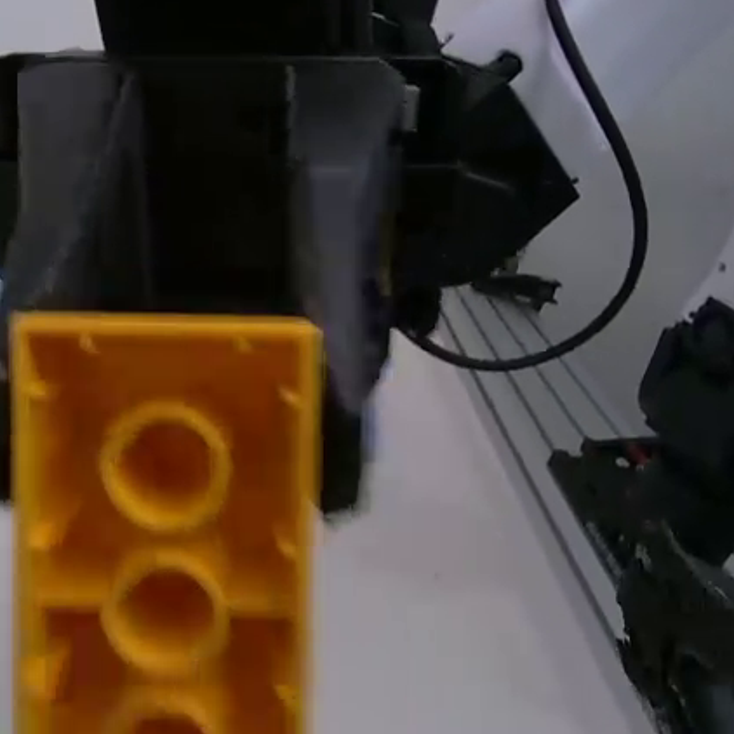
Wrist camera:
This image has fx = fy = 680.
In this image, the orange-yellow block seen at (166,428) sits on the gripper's left.
